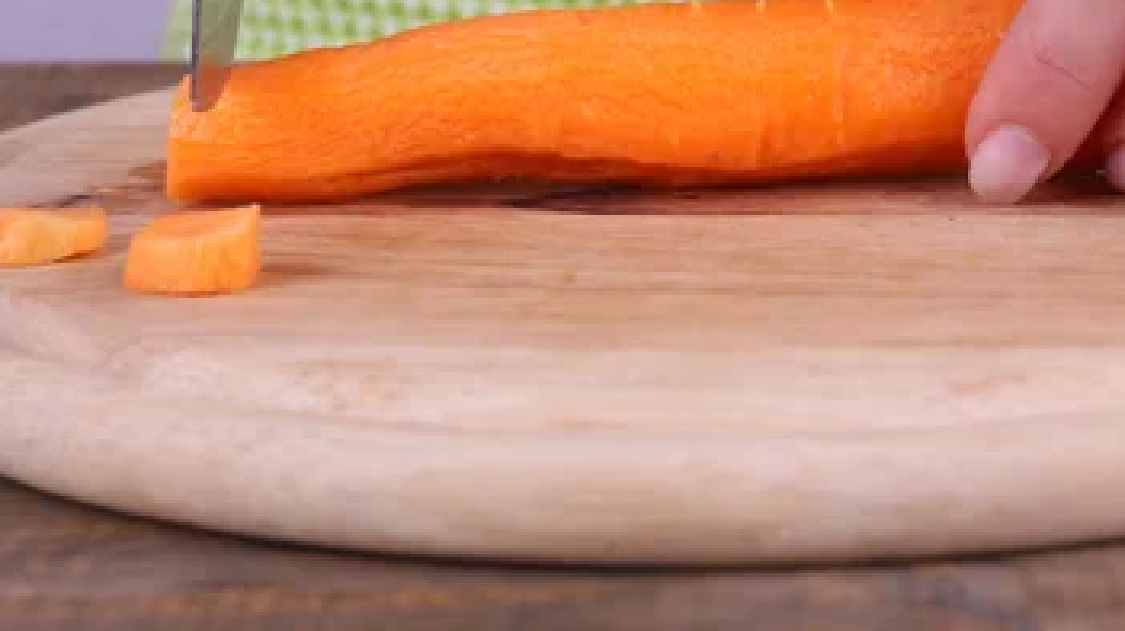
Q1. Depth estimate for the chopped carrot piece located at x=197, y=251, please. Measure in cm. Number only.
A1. 46

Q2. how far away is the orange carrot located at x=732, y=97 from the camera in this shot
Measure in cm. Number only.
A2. 52

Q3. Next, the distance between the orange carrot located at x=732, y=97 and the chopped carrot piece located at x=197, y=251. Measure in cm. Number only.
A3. 10

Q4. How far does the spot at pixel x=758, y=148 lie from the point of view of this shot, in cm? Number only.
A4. 52

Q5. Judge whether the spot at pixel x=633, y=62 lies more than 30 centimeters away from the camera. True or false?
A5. True.

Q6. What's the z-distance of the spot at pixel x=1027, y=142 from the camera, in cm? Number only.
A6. 50

